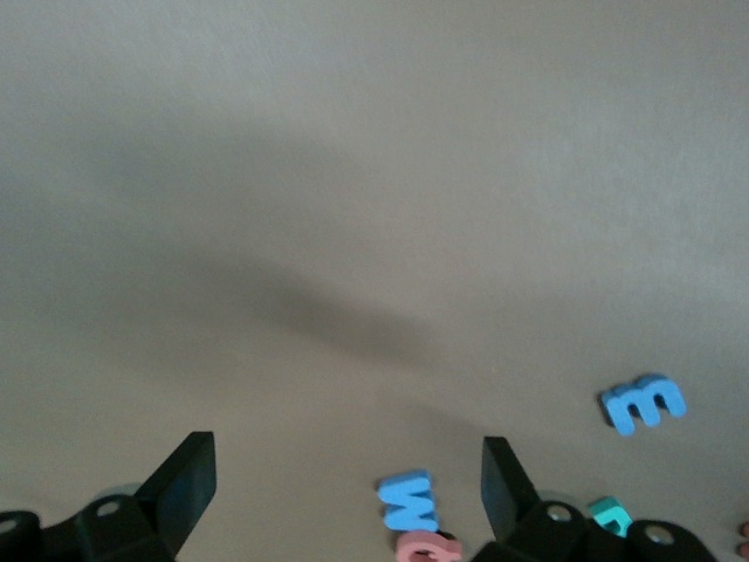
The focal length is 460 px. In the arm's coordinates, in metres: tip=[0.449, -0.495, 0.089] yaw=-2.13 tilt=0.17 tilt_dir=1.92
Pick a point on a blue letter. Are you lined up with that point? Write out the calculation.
Blue letter: pixel (406, 492)
Where the gripper would land: (377, 358)
Error right in the picture: about 0.016 m
Error up in the picture: about -0.082 m
Picture right, in the arm's axes = (cos(yaw), sin(yaw)) = (cos(-2.13), sin(-2.13)) = (-0.531, -0.848)
Picture up, in the arm's axes = (-sin(yaw), cos(yaw)) = (0.848, -0.531)
Move = error right * picture right + error up * picture up = 0.016 * (-0.531, -0.848) + (-0.082) * (0.848, -0.531) = (-0.078, 0.030) m
Goal = tip + move = (0.449, -0.495) + (-0.078, 0.030) = (0.371, -0.465) m
Length of the move = sqrt((-0.078)^2 + 0.030^2) = 0.084 m
Lined up (within 0.02 m)? 0.084 >= 0.02, so no
